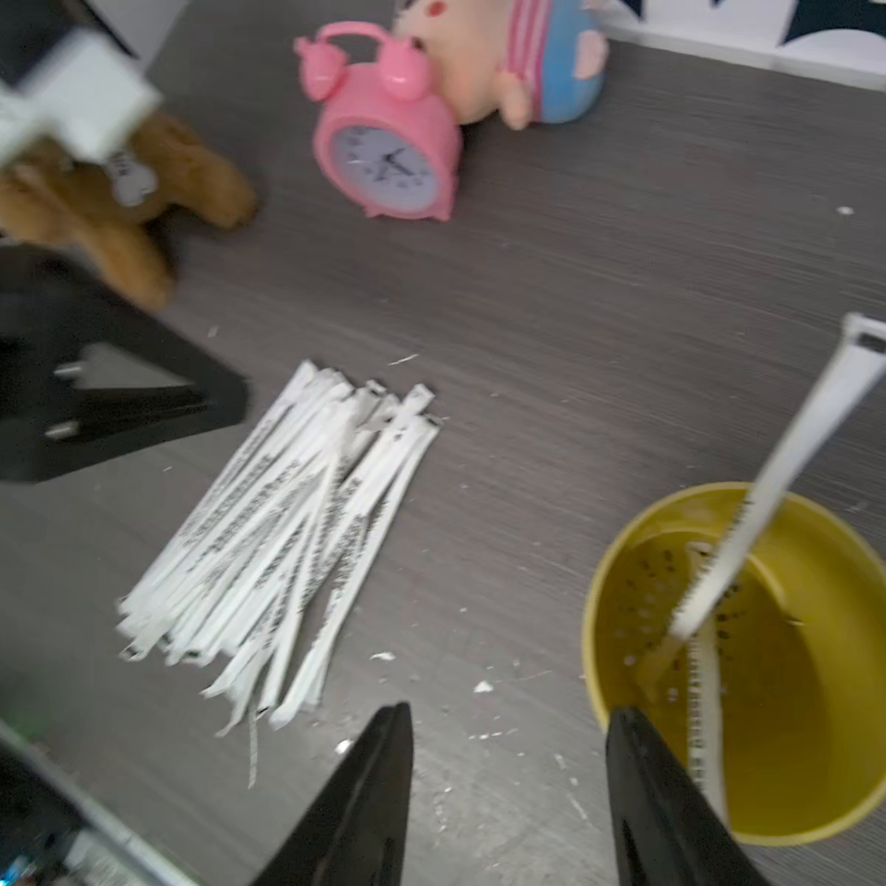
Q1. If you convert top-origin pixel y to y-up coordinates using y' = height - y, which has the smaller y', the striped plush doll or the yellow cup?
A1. The yellow cup.

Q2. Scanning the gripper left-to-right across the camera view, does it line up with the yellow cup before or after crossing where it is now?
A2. After.

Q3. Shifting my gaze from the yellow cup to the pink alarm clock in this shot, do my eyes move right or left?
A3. Left.

